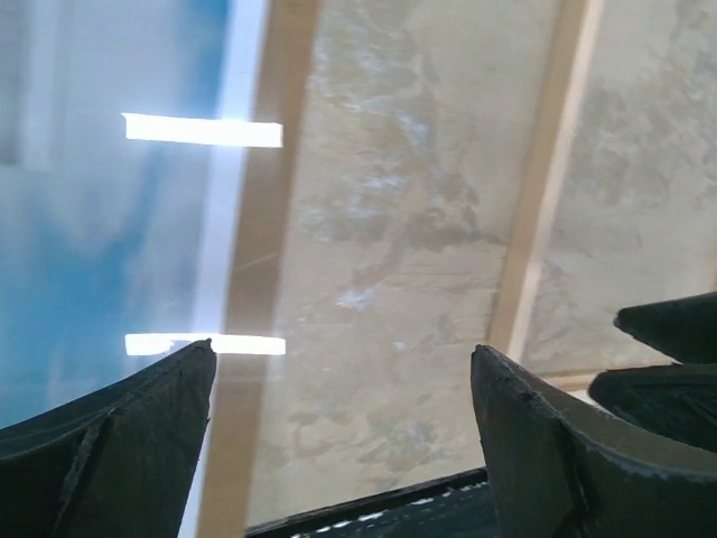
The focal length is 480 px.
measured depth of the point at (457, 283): 31.8 centimetres
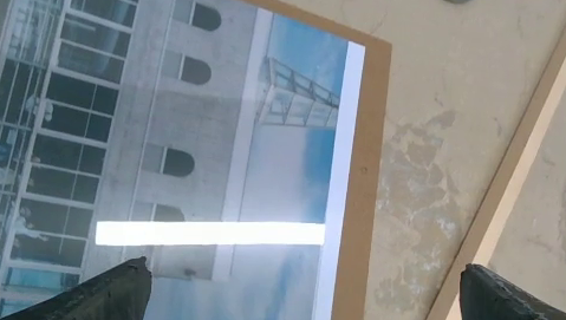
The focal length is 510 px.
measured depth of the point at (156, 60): 32.2 centimetres
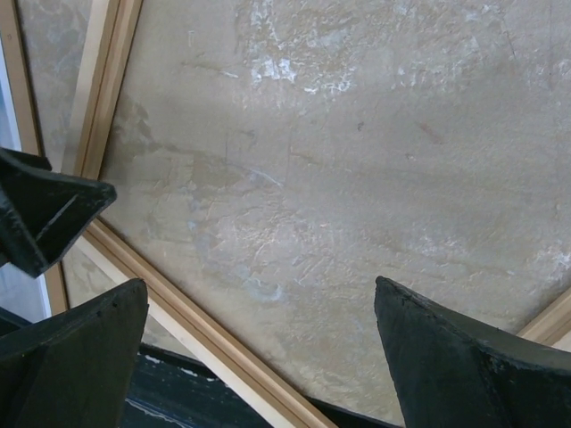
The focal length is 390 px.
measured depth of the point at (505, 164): 18.9 centimetres
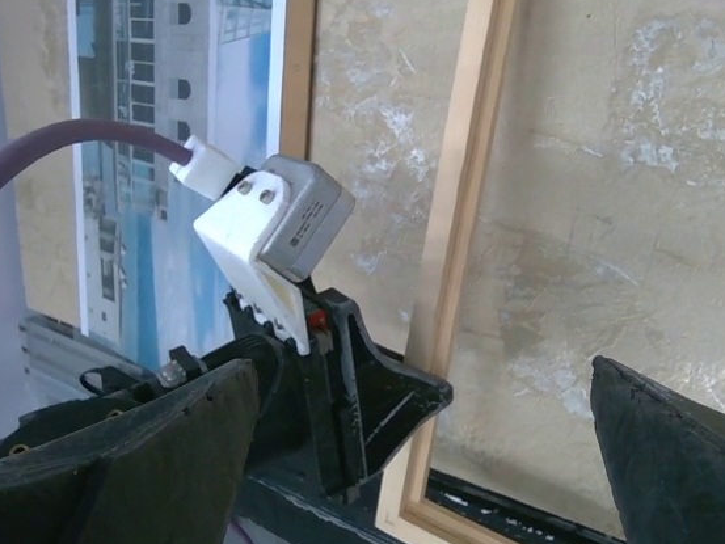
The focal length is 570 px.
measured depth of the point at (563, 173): 31.1 centimetres
